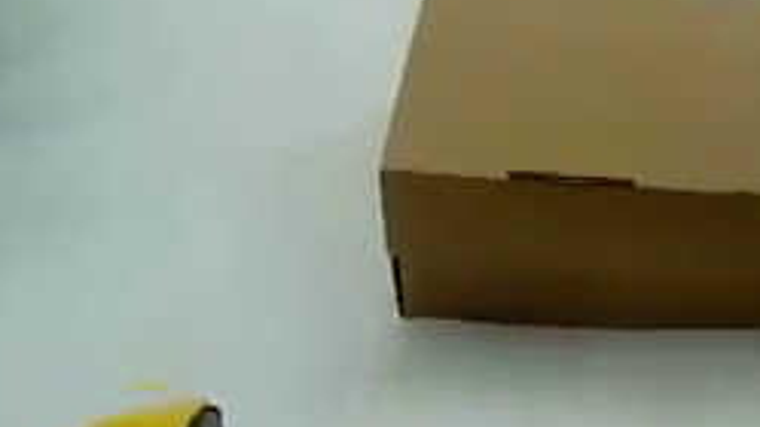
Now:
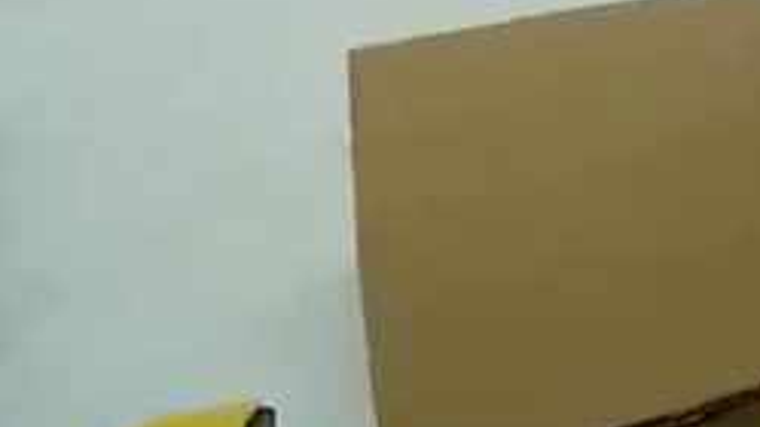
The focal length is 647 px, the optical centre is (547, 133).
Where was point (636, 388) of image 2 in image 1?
[559, 161]
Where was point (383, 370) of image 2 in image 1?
[408, 113]
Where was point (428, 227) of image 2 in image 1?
[463, 54]
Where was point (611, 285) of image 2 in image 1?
[566, 110]
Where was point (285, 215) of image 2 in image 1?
[350, 73]
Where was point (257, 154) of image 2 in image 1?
[340, 29]
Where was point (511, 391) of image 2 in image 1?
[483, 142]
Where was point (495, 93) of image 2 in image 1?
out of view
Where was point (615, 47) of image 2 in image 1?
out of view
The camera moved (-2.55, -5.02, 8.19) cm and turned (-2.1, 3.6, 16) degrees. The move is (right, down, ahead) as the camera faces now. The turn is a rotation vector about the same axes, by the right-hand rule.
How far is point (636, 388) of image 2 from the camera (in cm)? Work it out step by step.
Same point in image 1: (559, 161)
Lens distortion: too large to triangulate
Depth by eye ≈ 12.4 cm
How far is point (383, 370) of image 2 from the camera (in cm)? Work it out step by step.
Same point in image 1: (408, 113)
Lens distortion: too large to triangulate
Depth by eye ≈ 12.9 cm
